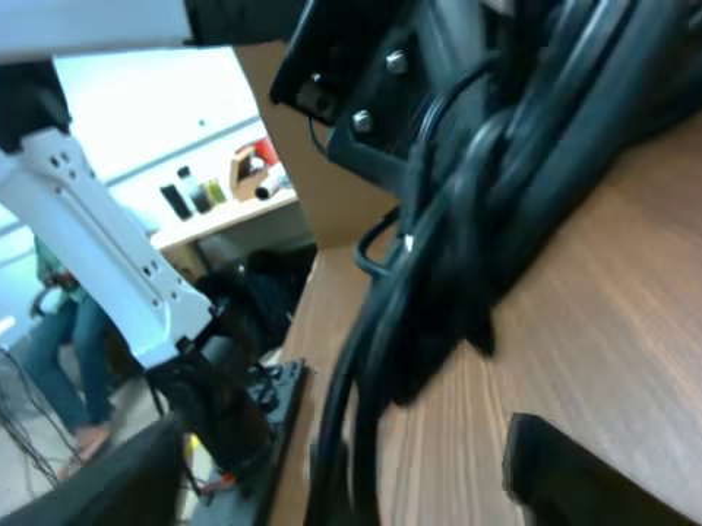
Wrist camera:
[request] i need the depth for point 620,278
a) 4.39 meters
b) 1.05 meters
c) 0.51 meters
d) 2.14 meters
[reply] c
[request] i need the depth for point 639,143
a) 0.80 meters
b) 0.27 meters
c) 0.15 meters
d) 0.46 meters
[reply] a
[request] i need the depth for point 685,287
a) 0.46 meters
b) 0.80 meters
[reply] a
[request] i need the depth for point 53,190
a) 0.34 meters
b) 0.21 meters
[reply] a
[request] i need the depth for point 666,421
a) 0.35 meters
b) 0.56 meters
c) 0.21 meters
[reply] a
